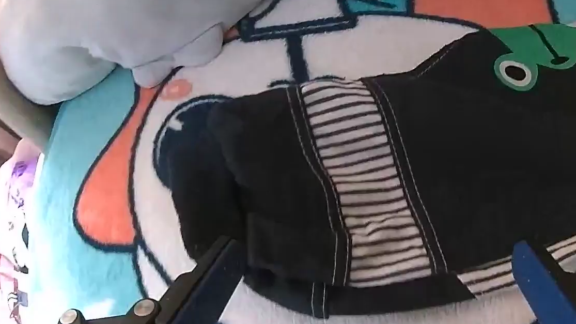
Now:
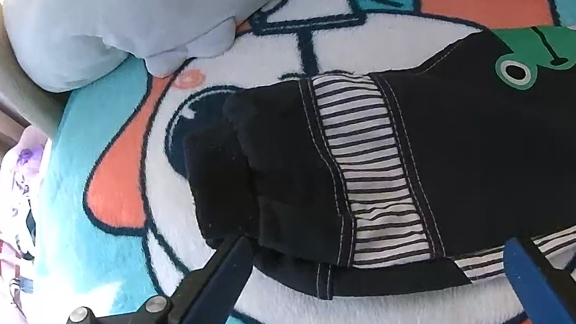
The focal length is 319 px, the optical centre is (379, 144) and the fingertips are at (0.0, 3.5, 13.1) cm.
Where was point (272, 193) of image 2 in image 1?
[261, 209]
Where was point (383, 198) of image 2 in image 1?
[379, 211]
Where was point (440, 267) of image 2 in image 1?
[442, 283]
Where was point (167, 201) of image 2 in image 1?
[156, 218]
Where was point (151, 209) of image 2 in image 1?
[140, 225]
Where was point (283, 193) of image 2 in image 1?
[272, 209]
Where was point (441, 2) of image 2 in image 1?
[435, 2]
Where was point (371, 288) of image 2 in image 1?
[369, 306]
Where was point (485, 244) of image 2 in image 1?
[489, 257]
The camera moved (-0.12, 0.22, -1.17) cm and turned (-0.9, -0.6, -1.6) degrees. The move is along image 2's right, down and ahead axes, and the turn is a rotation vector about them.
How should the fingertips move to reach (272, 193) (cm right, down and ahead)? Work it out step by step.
Match in image 1: (261, 209)
Lens distortion: small
Corrected for the turn = (261, 209) rotated by (0.9, 0.6, 1.6) degrees = (263, 200)
Shift in x = 263 - 272 = -9 px, too small to triangulate
Depth by eye ≈ 16.5 cm
Right of the camera ≈ -5.8 cm
Down from the camera ≈ 2.7 cm
Offset = (right, down, depth) - fingertips = (-5.8, 2.7, 16.5) - (0.0, 3.5, 13.1) = (-5.8, -0.8, 3.4) cm
Is that point where the fingertips would close? no
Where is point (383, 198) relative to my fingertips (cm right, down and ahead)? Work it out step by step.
Match in image 1: (379, 211)
Lens distortion: small
Corrected for the turn = (379, 211) rotated by (0.9, 0.6, 1.6) degrees = (381, 206)
Shift in y = 206 - 198 = 8 px, too small to triangulate
Depth by eye ≈ 17.9 cm
Right of the camera = (x - centre x) · depth / focal length = (383 - 379) · 17.9 / 319 = 0.2 cm
Down from the camera = (y - centre y) · depth / focal length = (198 - 144) · 17.9 / 319 = 3.0 cm
Offset = (right, down, depth) - fingertips = (0.2, 3.0, 17.9) - (0.0, 3.5, 13.1) = (0.2, -0.5, 4.8) cm
Is that point where the fingertips would close? no
